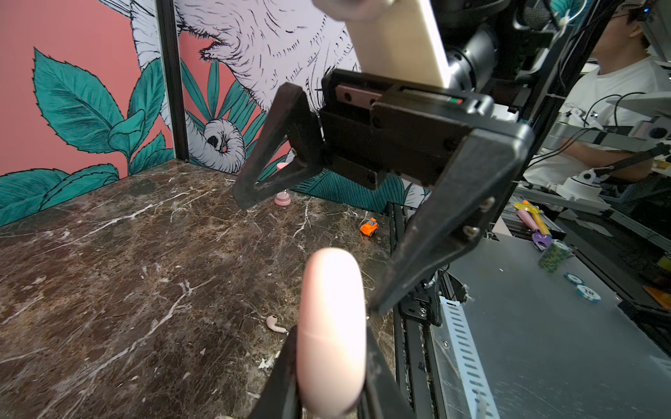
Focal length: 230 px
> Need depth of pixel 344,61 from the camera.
624 millimeters.
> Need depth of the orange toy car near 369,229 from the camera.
582 millimeters.
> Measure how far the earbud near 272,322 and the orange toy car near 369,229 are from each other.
314 millimeters.
